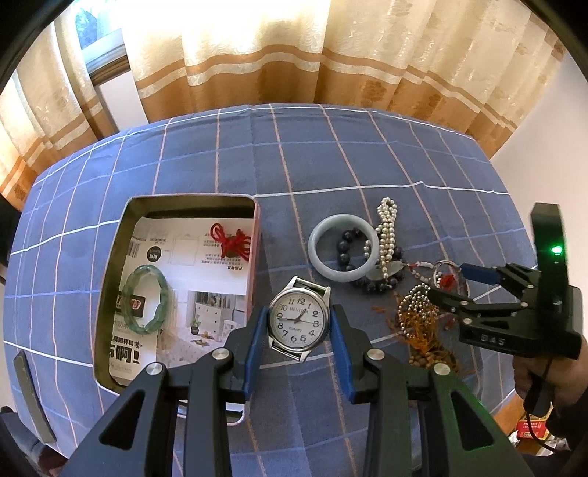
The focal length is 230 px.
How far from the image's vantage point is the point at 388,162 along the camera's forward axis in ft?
1.000

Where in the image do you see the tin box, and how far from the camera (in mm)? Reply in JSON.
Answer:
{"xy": [254, 257], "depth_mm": 187}

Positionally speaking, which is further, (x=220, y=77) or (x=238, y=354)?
(x=220, y=77)

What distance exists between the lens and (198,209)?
0.726 ft

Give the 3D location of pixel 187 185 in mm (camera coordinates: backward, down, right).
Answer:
(-254, -86, -139)

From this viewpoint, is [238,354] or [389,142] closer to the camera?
[238,354]

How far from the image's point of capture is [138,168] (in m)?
0.257

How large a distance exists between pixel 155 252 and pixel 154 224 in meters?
0.036

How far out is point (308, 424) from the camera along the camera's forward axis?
0.168 m

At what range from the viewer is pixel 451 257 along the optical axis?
0.825 ft

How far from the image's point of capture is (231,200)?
0.207 metres

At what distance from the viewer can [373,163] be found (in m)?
0.299

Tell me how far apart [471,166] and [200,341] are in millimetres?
565

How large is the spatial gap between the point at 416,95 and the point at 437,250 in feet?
2.723

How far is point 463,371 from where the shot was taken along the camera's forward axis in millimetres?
193

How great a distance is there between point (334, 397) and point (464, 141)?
0.598m

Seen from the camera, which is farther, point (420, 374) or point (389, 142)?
point (389, 142)

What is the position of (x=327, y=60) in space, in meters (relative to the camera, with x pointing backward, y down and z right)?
(-0.503, -0.591, 0.097)

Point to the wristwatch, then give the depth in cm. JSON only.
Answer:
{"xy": [298, 318], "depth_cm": 11.3}
